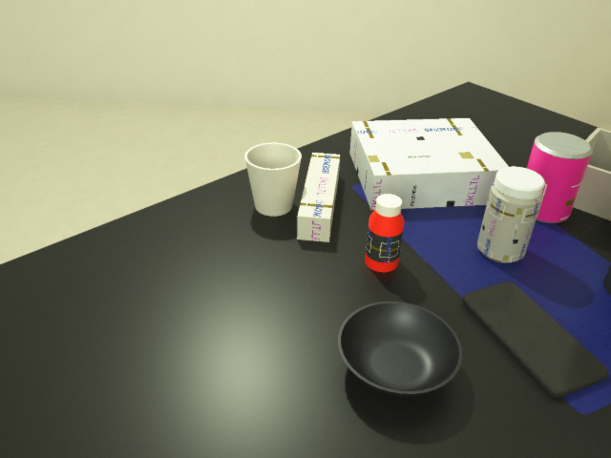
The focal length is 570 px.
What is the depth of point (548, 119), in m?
1.093
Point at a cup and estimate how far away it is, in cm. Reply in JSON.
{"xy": [273, 182], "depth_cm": 76.6}
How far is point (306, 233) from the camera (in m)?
0.755
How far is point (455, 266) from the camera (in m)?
0.724
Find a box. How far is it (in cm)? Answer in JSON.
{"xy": [319, 197], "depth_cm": 77.7}
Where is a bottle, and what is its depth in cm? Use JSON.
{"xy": [385, 234], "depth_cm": 67.9}
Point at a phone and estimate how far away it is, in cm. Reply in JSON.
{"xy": [536, 340], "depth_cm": 61.3}
